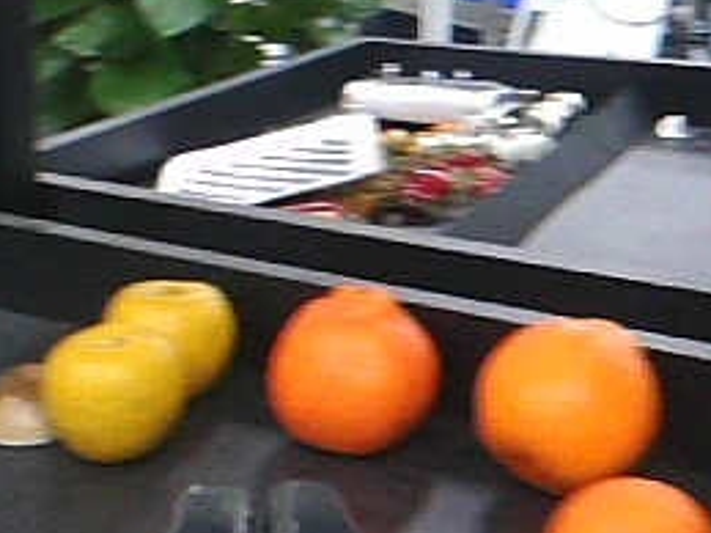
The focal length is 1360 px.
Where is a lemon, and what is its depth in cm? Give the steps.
Position in the image: (111, 375)
Edge pixels: (47, 411), (184, 372)
Size in pixels = √((184 − 47)² + (411 − 372)²) = 142 px
Physical size ≈ 7.9 cm
Depth = focal length × physical size ÷ size in pixels = 1360 × 7.9 ÷ 142 = 75.7 cm
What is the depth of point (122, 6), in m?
2.48
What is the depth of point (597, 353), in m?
0.71
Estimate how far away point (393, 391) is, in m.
0.75
